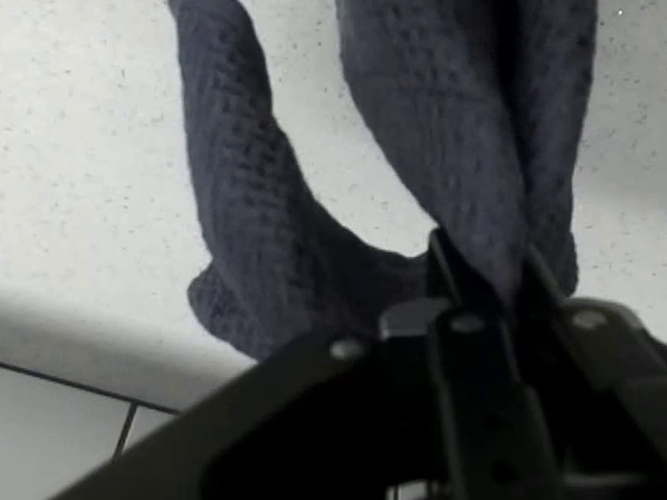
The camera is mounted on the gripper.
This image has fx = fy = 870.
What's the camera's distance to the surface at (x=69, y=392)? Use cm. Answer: Approx. 63.9 cm
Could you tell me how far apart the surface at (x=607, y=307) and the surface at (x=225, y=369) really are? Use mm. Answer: Approx. 489 mm
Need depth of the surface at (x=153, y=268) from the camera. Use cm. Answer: Approx. 54.7 cm
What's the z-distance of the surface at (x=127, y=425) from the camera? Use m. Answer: Approx. 0.635 m
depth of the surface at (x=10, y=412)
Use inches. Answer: Approx. 24.4 in
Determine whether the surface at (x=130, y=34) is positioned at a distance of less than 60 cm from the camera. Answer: Yes
